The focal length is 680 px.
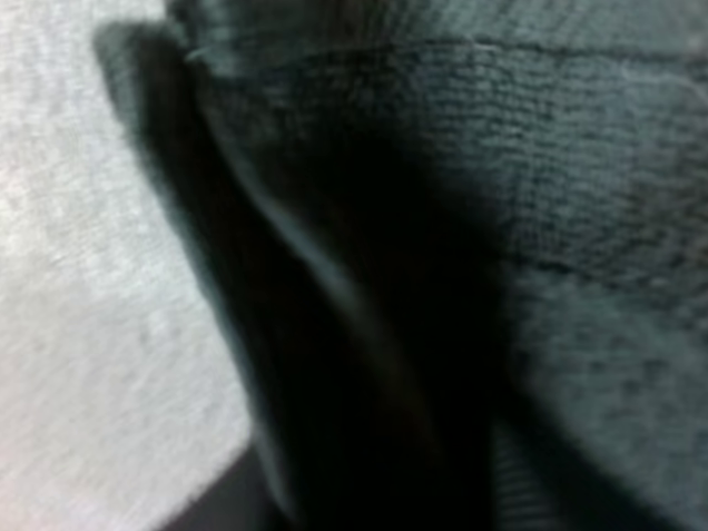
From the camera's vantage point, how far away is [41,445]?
0.227 m

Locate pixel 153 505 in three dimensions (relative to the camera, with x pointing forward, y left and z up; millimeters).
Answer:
(199, 58, -70)

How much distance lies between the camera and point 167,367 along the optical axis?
0.602 ft

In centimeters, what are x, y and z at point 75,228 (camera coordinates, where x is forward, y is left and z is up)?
(18.9, 7.6, 1.0)

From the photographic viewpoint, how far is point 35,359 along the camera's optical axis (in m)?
0.218

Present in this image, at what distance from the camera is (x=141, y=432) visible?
0.639 feet

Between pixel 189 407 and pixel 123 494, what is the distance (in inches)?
1.69

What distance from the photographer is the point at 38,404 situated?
8.82 inches

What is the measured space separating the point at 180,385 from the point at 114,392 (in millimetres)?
25

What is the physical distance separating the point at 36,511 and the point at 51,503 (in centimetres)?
1.6

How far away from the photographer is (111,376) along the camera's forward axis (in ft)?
0.640

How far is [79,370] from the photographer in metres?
0.199

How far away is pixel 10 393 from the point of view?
0.764 feet

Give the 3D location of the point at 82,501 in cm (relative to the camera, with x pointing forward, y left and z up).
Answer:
(21.4, 8.5, -7.4)

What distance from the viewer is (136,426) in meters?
0.195
